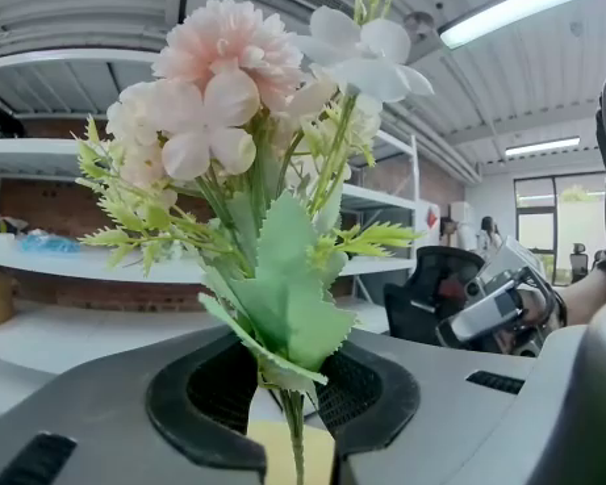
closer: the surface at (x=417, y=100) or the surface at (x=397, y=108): the surface at (x=397, y=108)
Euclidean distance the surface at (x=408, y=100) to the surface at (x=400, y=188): 148 centimeters
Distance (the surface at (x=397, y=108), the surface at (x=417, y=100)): 69 centimeters
